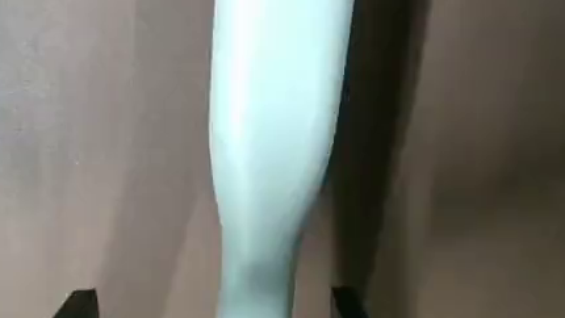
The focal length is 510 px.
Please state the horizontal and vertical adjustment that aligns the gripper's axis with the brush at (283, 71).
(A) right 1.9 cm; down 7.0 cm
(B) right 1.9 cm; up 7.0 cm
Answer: B
